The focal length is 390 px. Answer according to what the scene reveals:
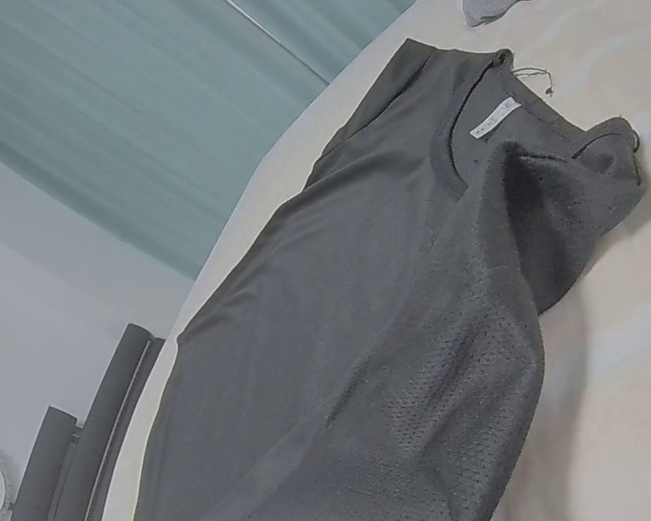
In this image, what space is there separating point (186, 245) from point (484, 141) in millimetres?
2588

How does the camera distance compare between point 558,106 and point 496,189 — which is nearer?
point 496,189

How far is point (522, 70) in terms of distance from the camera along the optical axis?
0.23 meters

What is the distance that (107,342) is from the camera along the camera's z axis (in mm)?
2365

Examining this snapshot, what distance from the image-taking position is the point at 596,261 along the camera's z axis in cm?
10.4

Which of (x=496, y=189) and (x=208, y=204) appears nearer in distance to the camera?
(x=496, y=189)

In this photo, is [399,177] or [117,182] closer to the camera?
[399,177]

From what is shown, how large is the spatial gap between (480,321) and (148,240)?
281.6cm

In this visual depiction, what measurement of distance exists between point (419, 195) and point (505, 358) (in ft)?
0.48

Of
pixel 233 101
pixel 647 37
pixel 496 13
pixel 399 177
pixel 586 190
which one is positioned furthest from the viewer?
pixel 233 101

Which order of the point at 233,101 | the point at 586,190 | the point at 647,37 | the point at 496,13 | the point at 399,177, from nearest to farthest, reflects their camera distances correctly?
the point at 586,190 < the point at 647,37 < the point at 399,177 < the point at 496,13 < the point at 233,101

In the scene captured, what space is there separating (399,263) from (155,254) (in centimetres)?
277.8

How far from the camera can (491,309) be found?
0.10 metres

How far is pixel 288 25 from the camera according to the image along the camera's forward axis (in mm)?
1563

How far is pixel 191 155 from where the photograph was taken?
2105 mm

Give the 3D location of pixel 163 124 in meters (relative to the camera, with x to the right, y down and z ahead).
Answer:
(-0.837, -0.684, 2.009)

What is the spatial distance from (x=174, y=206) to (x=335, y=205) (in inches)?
88.31

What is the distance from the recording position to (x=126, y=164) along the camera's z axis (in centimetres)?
222.1

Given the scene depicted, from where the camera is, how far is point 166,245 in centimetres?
264.3

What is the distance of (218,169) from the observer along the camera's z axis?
213.1 cm

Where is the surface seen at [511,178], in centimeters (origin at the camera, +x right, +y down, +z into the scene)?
(5.9, -2.9, 11.9)

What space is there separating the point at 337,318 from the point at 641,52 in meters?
0.22

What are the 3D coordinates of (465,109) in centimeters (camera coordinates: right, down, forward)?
(9.0, -10.6, 25.3)
